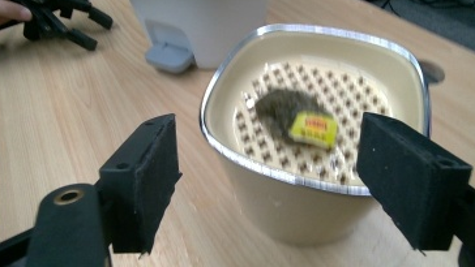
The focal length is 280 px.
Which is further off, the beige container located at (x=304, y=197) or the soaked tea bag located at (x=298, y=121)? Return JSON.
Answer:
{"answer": "soaked tea bag"}
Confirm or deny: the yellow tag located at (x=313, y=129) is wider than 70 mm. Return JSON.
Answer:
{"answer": false}
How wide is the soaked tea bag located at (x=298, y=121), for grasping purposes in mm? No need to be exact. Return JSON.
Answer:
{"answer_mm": 59}
